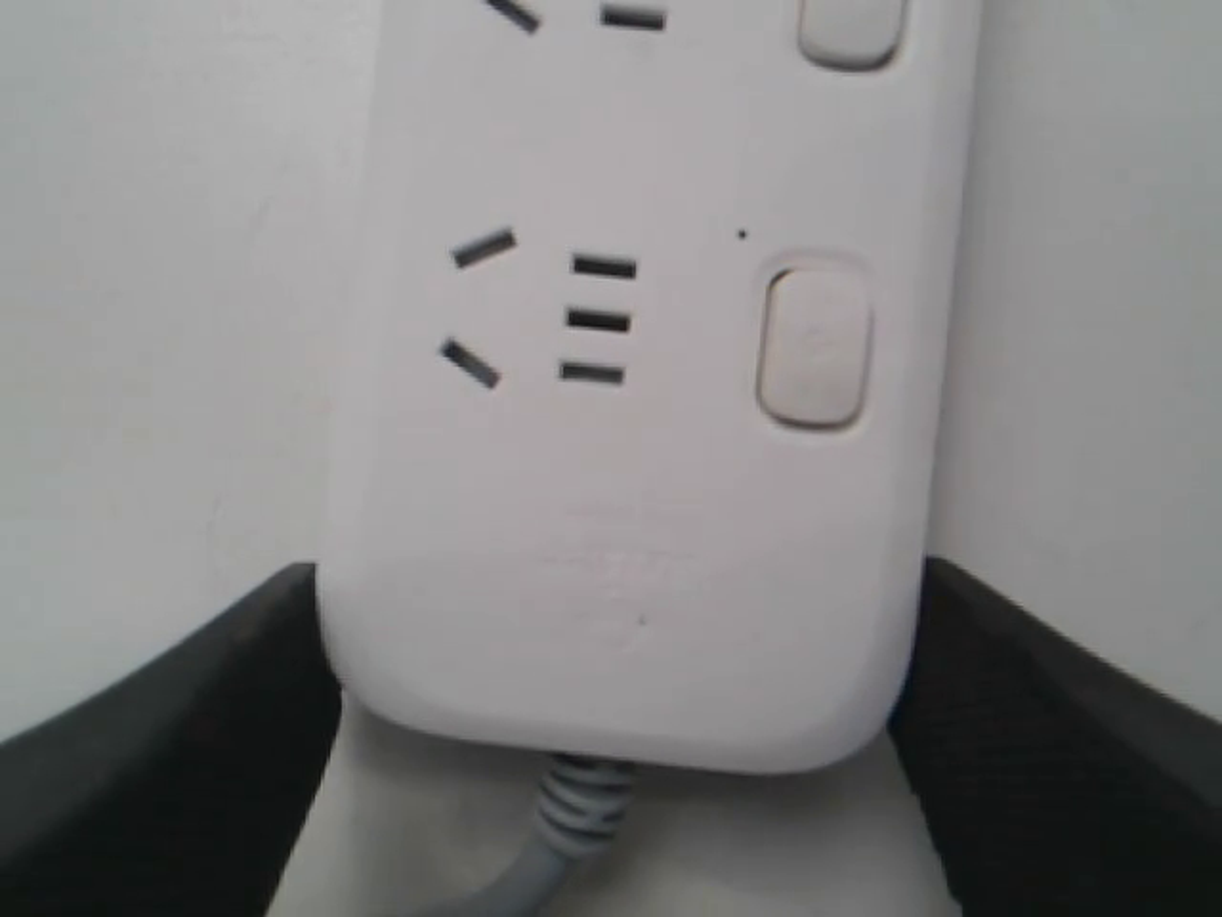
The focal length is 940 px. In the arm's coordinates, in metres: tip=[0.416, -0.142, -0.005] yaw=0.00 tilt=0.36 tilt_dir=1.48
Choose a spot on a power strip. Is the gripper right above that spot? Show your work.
Power strip: pixel (638, 421)
Going straight down, the gripper lands at: (620, 666)
Offset right in the picture ≈ 0.001 m
Offset up in the picture ≈ 0.032 m
Picture right, in the arm's axes = (cos(yaw), sin(yaw)) = (cos(0.00), sin(0.00)) = (1.000, 0.000)
Picture up, in the arm's axes = (-sin(yaw), cos(yaw)) = (0.000, 1.000)
Move = offset right * picture right + offset up * picture up = 0.001 * (1.000, 0.000) + 0.032 * (0.000, 1.000) = (0.001, 0.032) m
Goal = tip + move = (0.416, -0.142) + (0.001, 0.032) = (0.417, -0.110) m
Distance to move = sqrt(0.001^2 + 0.032^2) = 0.032 m
Lined up (within 0.02 m)? 0.032 >= 0.02, so no
